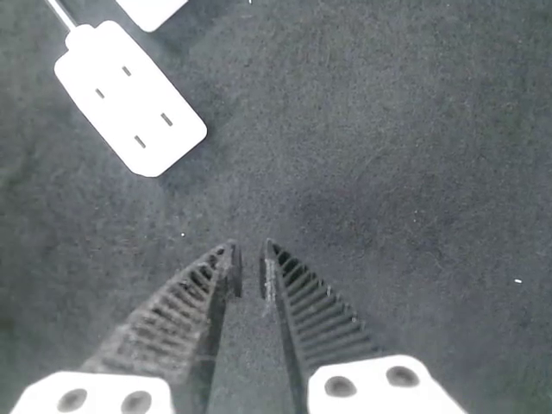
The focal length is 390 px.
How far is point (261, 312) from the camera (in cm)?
16.0
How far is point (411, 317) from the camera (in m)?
0.163
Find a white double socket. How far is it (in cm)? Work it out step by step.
Pixel: (128, 99)
Edges: (79, 108), (145, 53)
Size in pixels = sqrt((145 - 79)**2 + (108 - 53)**2) = 86 px
True size ~ 3.1 cm
Distance = focal length * true size / size in pixels = 390 * 3.1 / 86 = 14.1 cm
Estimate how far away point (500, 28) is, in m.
0.153
